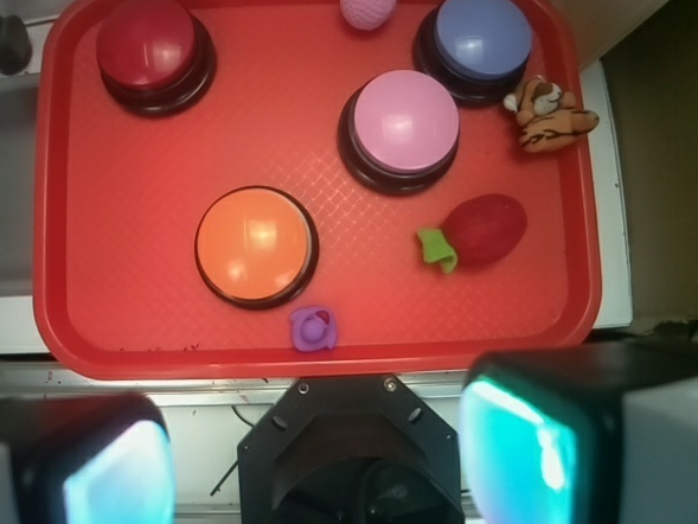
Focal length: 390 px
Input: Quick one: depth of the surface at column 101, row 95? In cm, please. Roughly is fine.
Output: approx. 28 centimeters
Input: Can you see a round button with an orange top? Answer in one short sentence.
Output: Yes, there is a round button with an orange top.
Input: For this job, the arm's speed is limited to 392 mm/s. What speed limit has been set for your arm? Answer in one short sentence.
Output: My arm's speed is limited to 392 mm/s.
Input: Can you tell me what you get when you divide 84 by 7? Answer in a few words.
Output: It comes to 12.
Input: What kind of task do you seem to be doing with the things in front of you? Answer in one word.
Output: Sorting
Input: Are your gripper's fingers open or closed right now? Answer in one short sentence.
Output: My gripper's fingers are open.
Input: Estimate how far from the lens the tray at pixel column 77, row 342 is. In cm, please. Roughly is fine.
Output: approx. 26 centimeters
